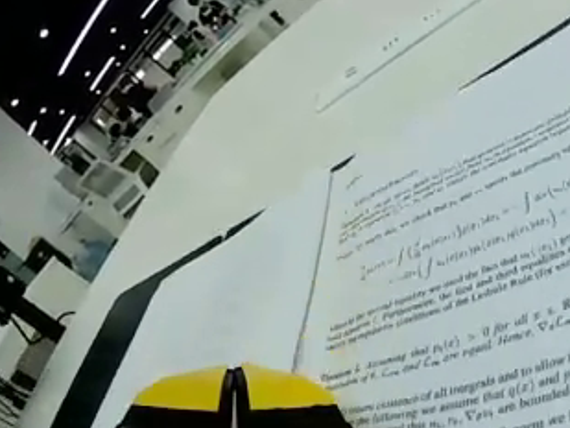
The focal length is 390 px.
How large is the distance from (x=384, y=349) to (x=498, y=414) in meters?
0.045

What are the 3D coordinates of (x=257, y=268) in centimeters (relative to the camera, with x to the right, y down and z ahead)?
(-1.5, 2.9, 21.0)

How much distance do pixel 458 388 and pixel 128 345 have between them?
26.2cm

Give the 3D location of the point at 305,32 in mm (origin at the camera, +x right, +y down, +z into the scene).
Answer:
(44, -323, 646)

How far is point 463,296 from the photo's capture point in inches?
4.01

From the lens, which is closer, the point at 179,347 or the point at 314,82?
the point at 179,347

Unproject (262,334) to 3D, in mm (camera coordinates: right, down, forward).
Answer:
(-9, 52, 163)

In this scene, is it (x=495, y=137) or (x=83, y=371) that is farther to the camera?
(x=83, y=371)

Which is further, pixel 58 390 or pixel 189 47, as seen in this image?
pixel 189 47

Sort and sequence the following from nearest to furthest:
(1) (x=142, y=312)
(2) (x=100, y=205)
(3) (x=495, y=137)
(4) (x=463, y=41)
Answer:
1. (3) (x=495, y=137)
2. (4) (x=463, y=41)
3. (1) (x=142, y=312)
4. (2) (x=100, y=205)

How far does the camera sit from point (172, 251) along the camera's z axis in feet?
1.177

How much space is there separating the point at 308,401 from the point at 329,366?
36 mm

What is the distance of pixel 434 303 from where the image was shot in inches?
4.27

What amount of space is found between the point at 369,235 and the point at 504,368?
0.276ft

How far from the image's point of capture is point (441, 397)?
0.281 feet

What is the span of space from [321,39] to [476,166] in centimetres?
43.2

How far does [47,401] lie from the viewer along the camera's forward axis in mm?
340

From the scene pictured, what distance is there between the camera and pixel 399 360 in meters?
0.104

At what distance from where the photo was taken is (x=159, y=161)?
274.0 cm

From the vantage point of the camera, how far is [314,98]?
35.2cm

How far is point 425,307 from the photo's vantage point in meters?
0.110

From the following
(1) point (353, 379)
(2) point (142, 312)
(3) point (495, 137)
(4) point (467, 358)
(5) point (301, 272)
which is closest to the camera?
(4) point (467, 358)

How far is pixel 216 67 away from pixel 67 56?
3353mm
